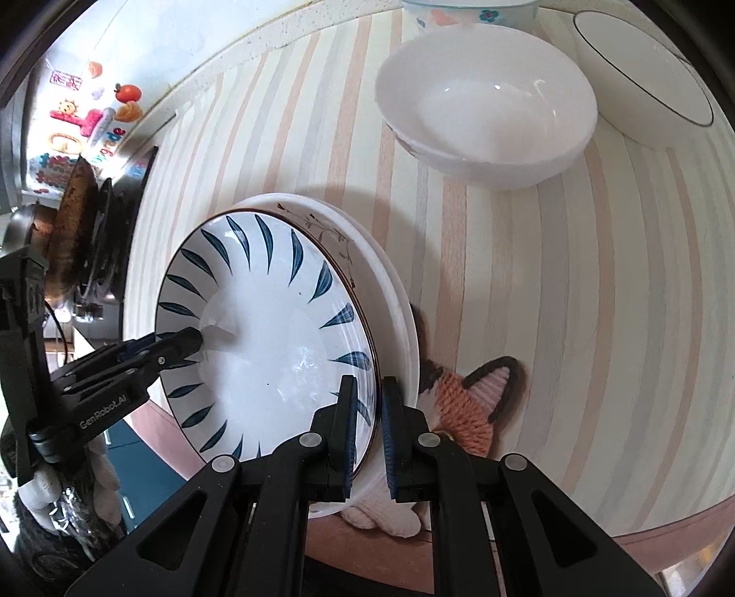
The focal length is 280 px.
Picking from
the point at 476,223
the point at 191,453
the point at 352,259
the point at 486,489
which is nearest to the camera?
the point at 486,489

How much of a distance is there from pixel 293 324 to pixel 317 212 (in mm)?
62

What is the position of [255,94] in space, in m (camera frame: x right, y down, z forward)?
(-0.125, -0.236, 0.226)

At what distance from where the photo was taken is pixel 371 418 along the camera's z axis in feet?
0.375

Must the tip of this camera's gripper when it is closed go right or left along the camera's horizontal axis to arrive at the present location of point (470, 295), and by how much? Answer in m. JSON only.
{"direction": "right", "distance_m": 0.054}

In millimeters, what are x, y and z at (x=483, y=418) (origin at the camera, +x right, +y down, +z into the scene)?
(64, 60, 140)

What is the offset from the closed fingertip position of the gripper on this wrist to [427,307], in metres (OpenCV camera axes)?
(0.032, -0.038, 0.026)

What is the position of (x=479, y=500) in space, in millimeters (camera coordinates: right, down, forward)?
(25, 43, 50)

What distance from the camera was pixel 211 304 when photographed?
17.4 centimetres

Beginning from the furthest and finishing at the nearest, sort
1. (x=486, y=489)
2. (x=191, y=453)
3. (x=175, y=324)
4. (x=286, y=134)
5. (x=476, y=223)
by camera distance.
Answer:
(x=191, y=453) → (x=286, y=134) → (x=175, y=324) → (x=476, y=223) → (x=486, y=489)

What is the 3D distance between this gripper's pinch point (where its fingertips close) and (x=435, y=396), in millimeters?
44

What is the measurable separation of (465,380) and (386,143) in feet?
0.515

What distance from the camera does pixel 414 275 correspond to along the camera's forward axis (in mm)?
158

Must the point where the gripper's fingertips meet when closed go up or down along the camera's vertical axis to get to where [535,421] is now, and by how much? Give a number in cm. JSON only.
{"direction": "down", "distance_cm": 2.6}

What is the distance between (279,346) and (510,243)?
14.3 centimetres

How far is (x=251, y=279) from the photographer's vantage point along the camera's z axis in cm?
15.7

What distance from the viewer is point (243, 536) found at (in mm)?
50

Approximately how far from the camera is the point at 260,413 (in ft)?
0.552

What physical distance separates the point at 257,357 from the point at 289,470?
116mm

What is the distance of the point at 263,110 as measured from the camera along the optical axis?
0.707 feet

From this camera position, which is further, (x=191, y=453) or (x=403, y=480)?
(x=191, y=453)

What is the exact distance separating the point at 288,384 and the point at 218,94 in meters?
0.388

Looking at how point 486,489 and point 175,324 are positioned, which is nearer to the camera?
point 486,489

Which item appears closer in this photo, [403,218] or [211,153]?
[403,218]

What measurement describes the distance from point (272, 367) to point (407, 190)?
5.32 inches

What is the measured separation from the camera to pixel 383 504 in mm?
159

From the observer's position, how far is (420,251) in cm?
15.7
